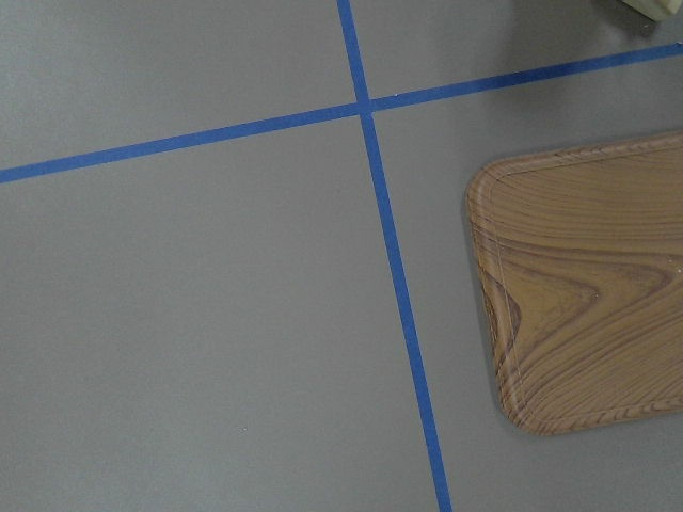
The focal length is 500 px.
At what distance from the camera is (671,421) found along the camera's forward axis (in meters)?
0.397

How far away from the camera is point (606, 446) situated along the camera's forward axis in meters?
0.395

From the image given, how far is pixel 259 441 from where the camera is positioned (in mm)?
388

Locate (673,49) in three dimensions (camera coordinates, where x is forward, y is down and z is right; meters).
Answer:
(0.401, -0.170, 0.271)

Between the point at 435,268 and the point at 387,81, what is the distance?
15.3 cm

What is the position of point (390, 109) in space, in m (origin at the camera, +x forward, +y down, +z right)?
(0.393, -0.118, 0.039)

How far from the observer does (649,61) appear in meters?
0.400

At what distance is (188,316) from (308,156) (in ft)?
0.515

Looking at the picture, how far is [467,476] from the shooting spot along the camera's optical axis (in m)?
0.392

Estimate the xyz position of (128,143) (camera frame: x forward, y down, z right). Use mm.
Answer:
(387, -90, -166)

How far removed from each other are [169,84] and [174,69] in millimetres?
13

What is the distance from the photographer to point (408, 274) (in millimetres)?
392

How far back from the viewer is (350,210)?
392 mm

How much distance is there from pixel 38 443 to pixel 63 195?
19.3 cm

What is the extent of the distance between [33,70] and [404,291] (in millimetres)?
339

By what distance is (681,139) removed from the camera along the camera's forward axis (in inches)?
15.20

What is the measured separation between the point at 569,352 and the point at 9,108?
47.4 centimetres

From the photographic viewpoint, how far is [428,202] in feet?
1.290
